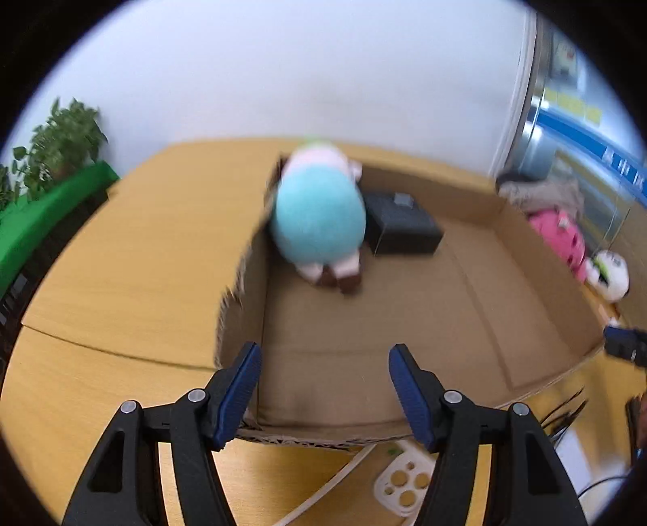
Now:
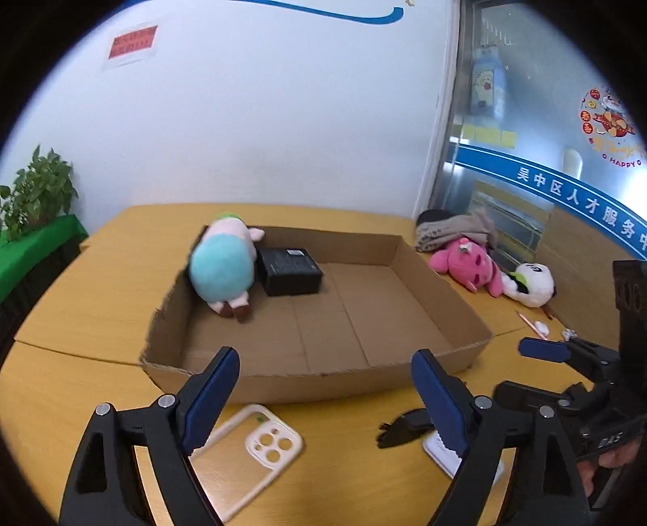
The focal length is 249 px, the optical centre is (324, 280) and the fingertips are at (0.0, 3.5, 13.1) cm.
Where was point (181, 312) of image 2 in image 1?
[259, 285]
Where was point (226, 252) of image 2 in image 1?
[336, 192]
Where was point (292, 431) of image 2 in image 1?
[431, 462]
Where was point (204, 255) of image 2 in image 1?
[303, 195]
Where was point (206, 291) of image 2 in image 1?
[300, 250]
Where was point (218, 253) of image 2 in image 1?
[325, 193]
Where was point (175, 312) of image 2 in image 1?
[252, 285]
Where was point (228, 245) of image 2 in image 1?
[337, 183]
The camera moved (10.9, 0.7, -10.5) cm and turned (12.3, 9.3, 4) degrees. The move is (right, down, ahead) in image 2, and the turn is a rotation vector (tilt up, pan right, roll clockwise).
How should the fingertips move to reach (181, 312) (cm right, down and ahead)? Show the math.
Match in image 1: (259, 285)
Lens distortion: too large to triangulate
Depth by eye ≈ 30.2 cm
Right of the camera ≈ -19.7 cm
Down from the camera ≈ 4.5 cm
Offset = (right, down, depth) - fingertips = (-19.7, 4.5, 30.2) - (0.0, 3.5, 13.1) = (-19.7, 1.0, 17.1) cm
Between the fingers? no
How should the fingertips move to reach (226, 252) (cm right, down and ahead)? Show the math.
Match in image 1: (336, 192)
Lens distortion: too large to triangulate
Depth by eye ≈ 33.2 cm
Right of the camera ≈ -13.9 cm
Down from the camera ≈ -3.9 cm
Offset = (right, down, depth) - fingertips = (-13.9, -3.9, 33.2) - (0.0, 3.5, 13.1) = (-13.9, -7.4, 20.1) cm
Between the fingers? no
